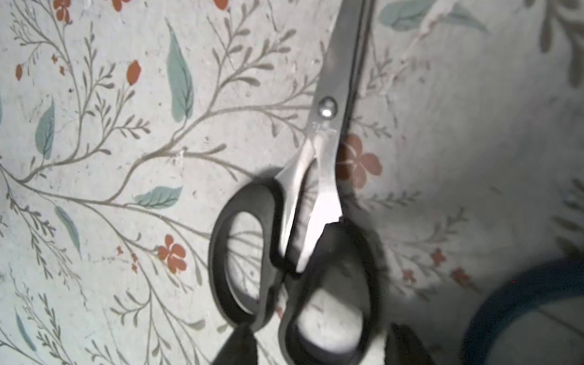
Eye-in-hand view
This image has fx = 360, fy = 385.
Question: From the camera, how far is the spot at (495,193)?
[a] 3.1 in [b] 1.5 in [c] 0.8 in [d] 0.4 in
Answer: [a]

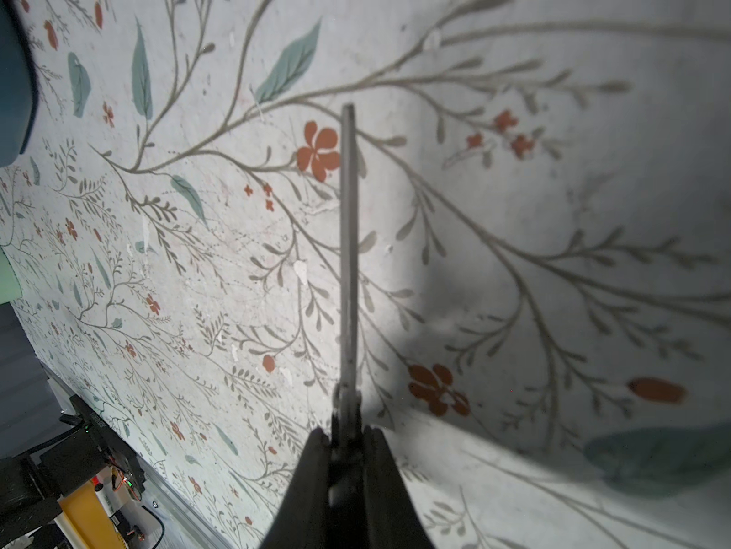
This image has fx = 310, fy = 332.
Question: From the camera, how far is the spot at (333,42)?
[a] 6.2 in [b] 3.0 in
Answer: [b]

